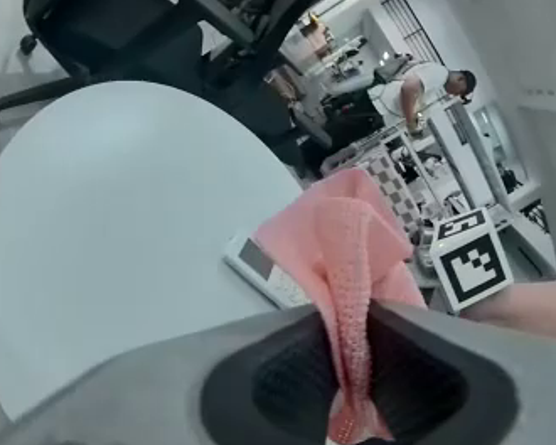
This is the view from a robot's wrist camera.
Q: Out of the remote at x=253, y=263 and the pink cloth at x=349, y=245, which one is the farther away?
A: the remote
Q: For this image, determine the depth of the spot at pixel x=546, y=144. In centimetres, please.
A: about 207.1 cm
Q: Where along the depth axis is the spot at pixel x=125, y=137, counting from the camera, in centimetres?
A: about 23.2 cm
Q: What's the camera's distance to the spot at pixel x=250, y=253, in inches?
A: about 11.9 in
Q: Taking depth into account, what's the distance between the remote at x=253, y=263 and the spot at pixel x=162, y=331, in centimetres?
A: about 12.9 cm
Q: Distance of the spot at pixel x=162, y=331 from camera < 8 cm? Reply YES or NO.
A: NO
